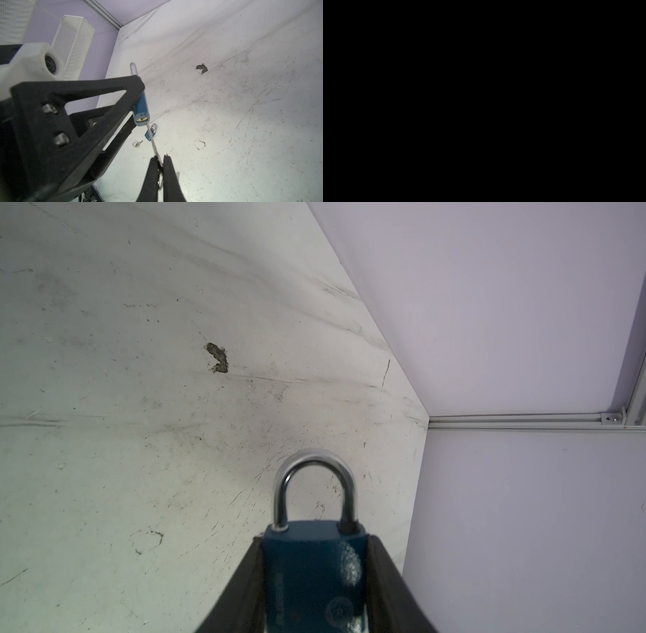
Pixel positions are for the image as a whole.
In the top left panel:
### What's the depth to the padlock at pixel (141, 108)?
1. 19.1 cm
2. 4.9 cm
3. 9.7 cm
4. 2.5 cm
3

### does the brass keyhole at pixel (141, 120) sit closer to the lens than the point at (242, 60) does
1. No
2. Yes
2

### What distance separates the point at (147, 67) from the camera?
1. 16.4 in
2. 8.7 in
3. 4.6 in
1

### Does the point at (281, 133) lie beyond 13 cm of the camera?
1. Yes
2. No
1

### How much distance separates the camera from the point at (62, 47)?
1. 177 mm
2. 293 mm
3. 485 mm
3

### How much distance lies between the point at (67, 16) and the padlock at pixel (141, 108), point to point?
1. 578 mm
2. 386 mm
1

